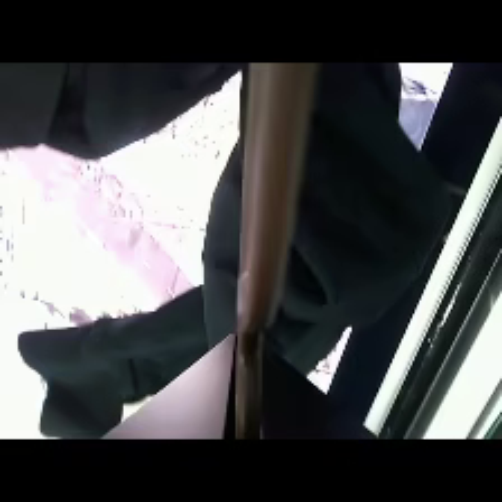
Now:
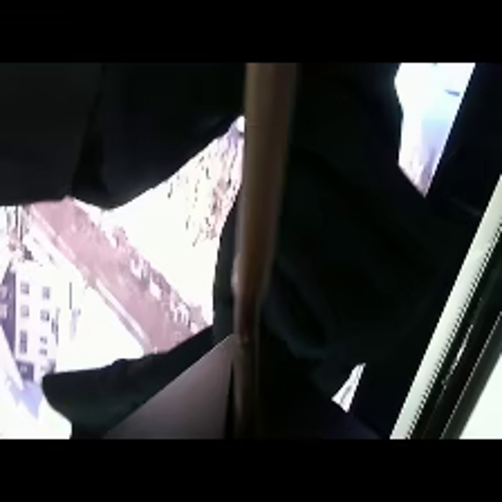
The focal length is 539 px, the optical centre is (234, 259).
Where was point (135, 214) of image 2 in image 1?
[121, 161]
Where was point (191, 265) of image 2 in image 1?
[180, 217]
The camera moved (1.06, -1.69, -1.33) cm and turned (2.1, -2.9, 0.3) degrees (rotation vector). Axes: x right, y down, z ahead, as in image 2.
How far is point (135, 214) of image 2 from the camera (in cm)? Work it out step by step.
Same point in image 1: (121, 161)
Lens distortion: small
Without the rotation = (121, 161) rotated by (-2.1, 2.9, -0.3) degrees = (149, 183)
Disparity in y = 183 − 214 = -31 px
Pixels from centre = 183 − 259 = -76 px
Depth = (focal length × move down − pixels from centre × move ahead) / disparity = (539 × (-1.69) − (-76) × (-1.33)) / (-31) = (-910.91 − 101.08) / (-31) = -1011.99 / (-31) = 32.6 cm
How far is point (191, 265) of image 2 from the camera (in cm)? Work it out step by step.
Same point in image 1: (180, 217)
Lens distortion: small
Without the rotation = (180, 217) rotated by (-2.1, 2.9, -0.3) degrees = (207, 237)
Disparity in y = 237 − 265 = -28 px
Pixels from centre = 237 − 259 = -22 px
Depth = (focal length × move down − pixels from centre × move ahead) / disparity = (539 × (-1.69) − (-22) × (-1.33)) / (-28) = (-910.91 − 29.26) / (-28) = -940.17 / (-28) = 33.6 cm
